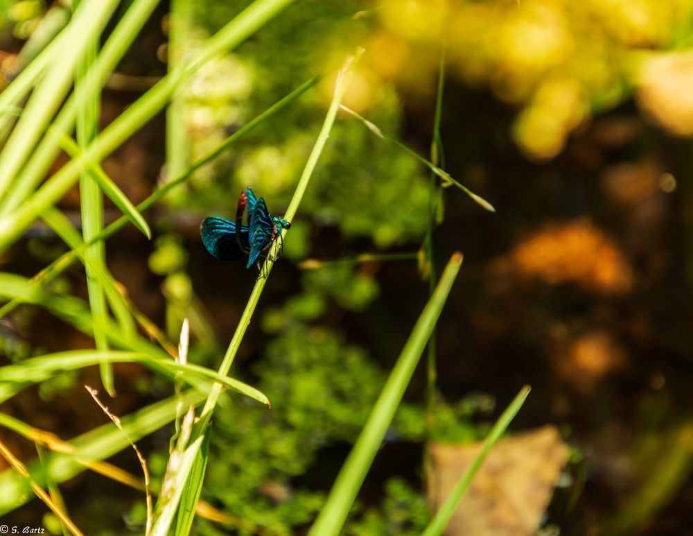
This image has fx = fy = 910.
Tell me the distance from the viewpoint to the sunlit grass blade at [262, 281].
A. 21.2 centimeters B. 12.8 centimeters C. 35.3 centimeters
=> C
